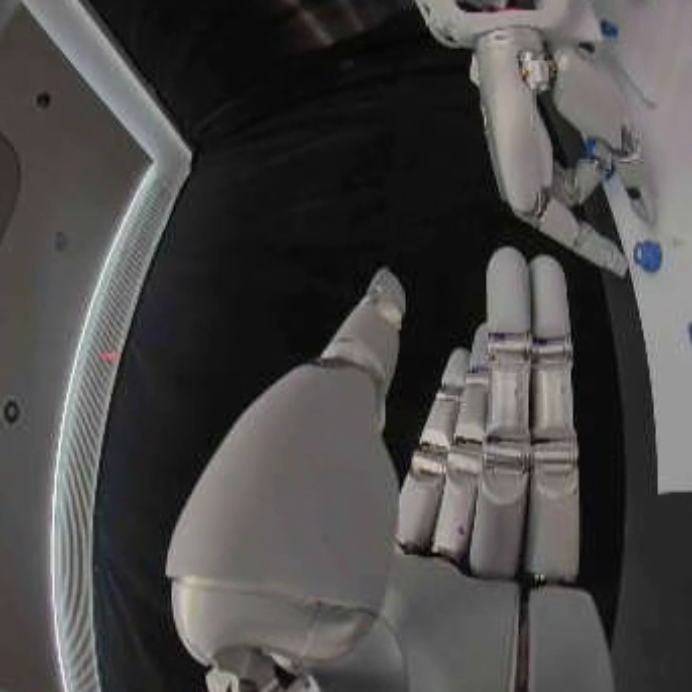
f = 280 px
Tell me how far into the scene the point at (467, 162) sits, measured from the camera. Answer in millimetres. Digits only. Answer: 774
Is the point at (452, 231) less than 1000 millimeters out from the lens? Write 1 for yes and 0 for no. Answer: 1
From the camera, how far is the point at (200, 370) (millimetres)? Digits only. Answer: 792
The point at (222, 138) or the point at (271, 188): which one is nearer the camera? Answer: point at (271, 188)
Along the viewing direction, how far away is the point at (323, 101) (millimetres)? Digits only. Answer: 1218
